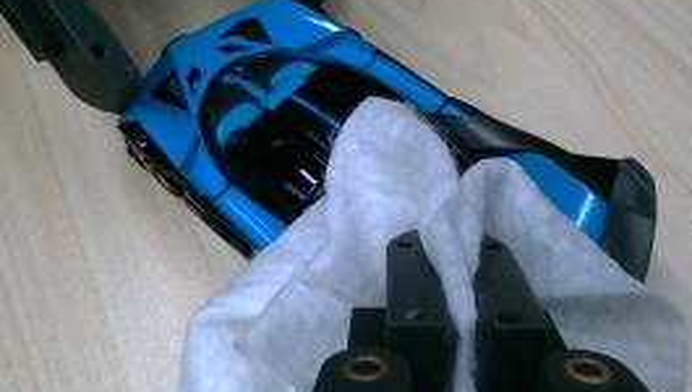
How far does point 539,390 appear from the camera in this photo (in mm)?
65

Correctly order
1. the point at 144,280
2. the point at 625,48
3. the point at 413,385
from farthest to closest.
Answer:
the point at 625,48, the point at 144,280, the point at 413,385

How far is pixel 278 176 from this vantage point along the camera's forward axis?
14.3cm

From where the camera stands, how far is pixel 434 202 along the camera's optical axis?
0.092 metres

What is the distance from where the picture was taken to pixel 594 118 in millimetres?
164

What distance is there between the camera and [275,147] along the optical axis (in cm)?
14.6

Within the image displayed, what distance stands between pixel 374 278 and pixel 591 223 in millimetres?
43

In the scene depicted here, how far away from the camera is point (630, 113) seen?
16.4 centimetres

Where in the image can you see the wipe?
(382, 262)

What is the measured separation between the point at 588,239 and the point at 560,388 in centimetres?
4.0

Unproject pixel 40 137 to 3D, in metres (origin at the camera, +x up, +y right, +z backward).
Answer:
(0.019, -0.098, -0.192)

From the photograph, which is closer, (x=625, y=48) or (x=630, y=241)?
(x=630, y=241)

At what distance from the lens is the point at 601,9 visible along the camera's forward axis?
0.188 meters

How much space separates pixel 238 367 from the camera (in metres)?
0.094

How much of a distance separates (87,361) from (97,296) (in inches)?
0.71

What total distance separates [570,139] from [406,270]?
0.100m

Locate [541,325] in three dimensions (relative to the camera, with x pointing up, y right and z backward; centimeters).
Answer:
(-1.6, 2.5, -6.9)

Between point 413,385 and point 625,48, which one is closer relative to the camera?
point 413,385
